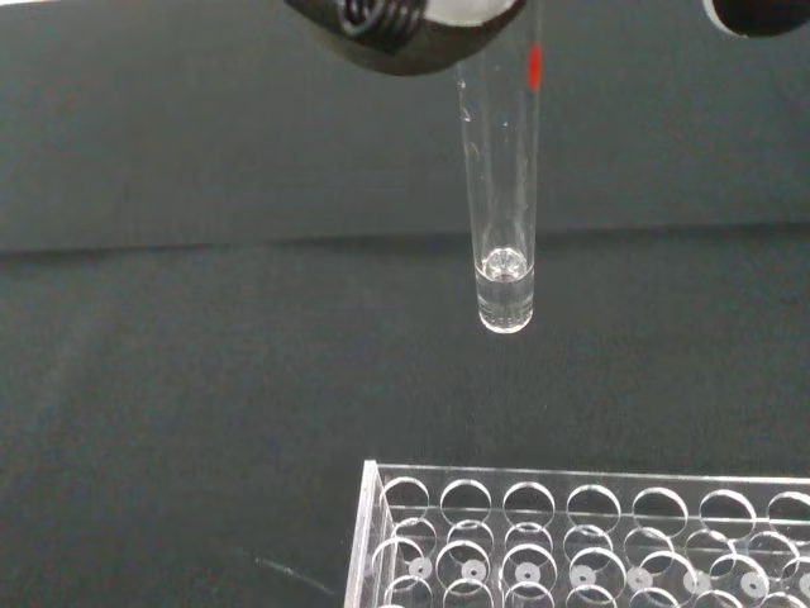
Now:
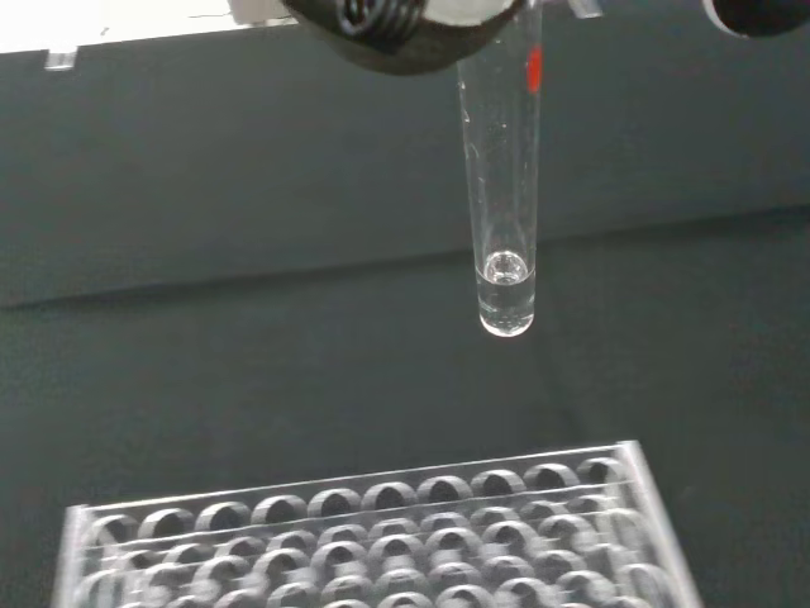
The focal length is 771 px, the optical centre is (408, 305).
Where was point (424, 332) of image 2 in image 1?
[726, 316]
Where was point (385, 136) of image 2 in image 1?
[670, 90]
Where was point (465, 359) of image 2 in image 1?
[778, 353]
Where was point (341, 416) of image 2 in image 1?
[627, 400]
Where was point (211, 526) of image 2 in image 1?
[498, 503]
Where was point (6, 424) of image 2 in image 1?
[273, 362]
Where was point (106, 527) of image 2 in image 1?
[392, 487]
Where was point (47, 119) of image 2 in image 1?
[308, 57]
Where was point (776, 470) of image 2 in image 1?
out of view
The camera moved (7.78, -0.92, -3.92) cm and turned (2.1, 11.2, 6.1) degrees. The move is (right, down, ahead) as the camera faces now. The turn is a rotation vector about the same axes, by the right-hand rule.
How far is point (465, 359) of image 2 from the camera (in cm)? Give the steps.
Match in image 1: (778, 353)
Lens distortion: small
With the camera's turn undone = (778, 353) rotated by (-2.1, -11.2, -6.1) degrees = (611, 348)
Disparity in x = 611 - 465 = 146 px
Pixels from centre = 611 - 408 = 203 px
Depth = (focal length * move right - pixels from centre * move ahead) / disparity = (771 * 7.78 - 203 * (-3.92)) / 146 = (5998.38 - (-795.76)) / 146 = 6794.14 / 146 = 46.5 cm
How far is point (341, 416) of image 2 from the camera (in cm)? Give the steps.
Match in image 1: (627, 400)
Lens distortion: small
With the camera's turn undone = (627, 400) rotated by (-2.1, -11.2, -6.1) degrees = (482, 410)
Disparity in x = 482 - 341 = 141 px
Pixels from centre = 482 - 408 = 74 px
Depth = (focal length * move right - pixels from centre * move ahead) / disparity = (771 * 7.78 - 74 * (-3.92)) / 141 = (5998.38 - (-290.08)) / 141 = 6288.46 / 141 = 44.6 cm
